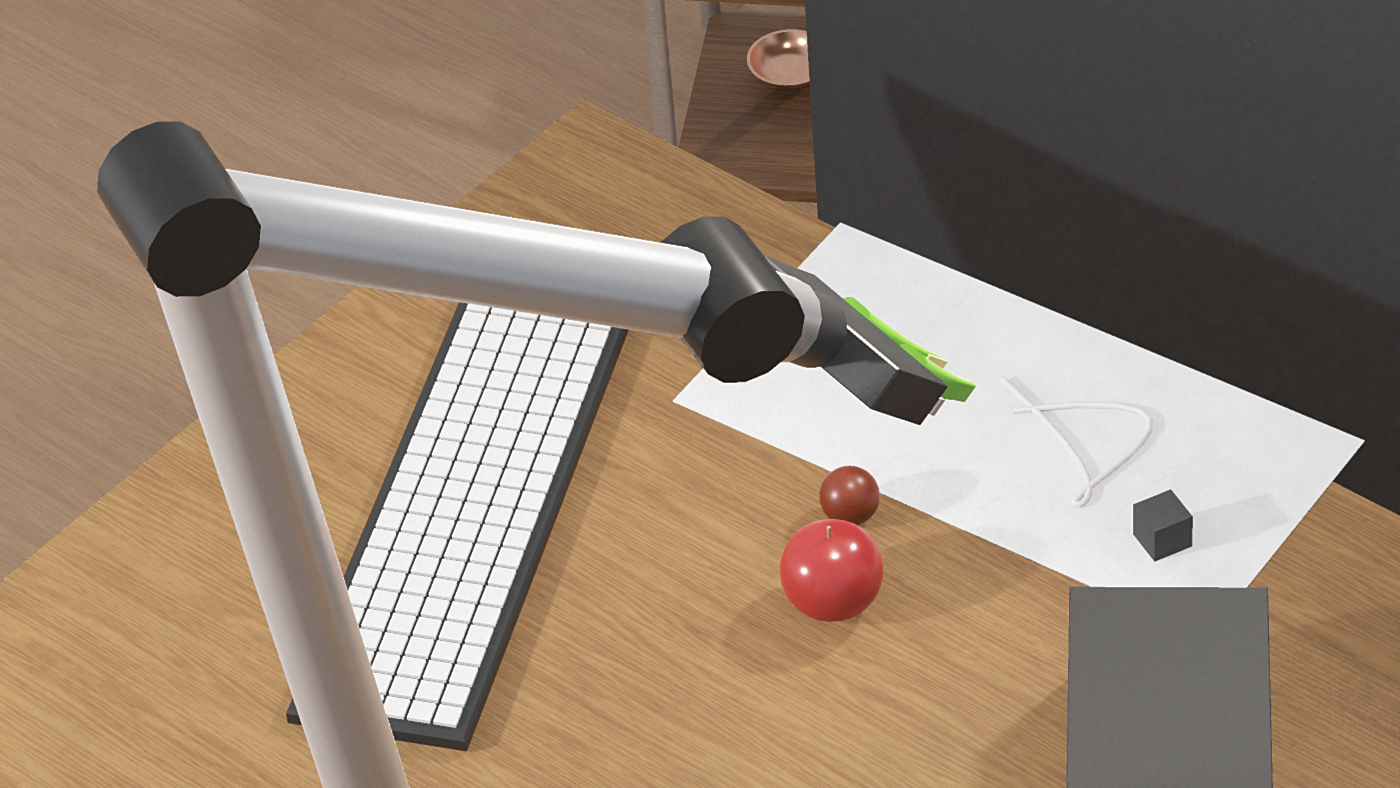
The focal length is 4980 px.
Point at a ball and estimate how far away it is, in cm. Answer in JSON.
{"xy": [849, 494], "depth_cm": 352.1}
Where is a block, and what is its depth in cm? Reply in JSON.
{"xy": [1162, 525], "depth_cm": 349.0}
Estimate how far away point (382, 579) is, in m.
3.52
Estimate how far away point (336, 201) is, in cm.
274.8
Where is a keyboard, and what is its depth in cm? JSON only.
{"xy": [472, 511], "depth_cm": 356.1}
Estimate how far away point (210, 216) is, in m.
2.69
